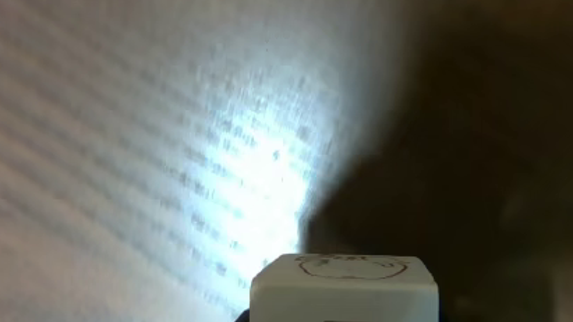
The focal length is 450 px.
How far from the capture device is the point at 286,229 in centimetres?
10.8

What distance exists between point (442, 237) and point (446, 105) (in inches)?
1.19

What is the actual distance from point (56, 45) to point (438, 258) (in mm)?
99

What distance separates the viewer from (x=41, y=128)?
0.117 m

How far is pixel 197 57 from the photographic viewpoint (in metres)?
0.100

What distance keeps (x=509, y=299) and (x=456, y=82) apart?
5.2 cm

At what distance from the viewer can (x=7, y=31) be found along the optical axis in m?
0.110

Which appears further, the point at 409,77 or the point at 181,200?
the point at 181,200

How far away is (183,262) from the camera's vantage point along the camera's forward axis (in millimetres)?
120

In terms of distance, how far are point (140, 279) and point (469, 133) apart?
0.094m

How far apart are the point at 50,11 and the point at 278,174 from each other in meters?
0.061

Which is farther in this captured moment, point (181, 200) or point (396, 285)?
point (181, 200)

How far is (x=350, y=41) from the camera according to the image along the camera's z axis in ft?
0.293

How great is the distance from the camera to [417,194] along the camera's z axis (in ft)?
0.316

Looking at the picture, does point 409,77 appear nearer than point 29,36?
Yes

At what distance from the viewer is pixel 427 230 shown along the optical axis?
0.323 ft

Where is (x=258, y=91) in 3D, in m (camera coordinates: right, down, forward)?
(-0.006, -0.015, 0.099)

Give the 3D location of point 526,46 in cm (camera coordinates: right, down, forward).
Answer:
(4.5, -2.1, 8.1)

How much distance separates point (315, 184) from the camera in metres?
0.102

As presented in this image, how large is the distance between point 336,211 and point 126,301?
69 mm

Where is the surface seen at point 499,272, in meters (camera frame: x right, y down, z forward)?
(0.048, 0.025, 0.097)
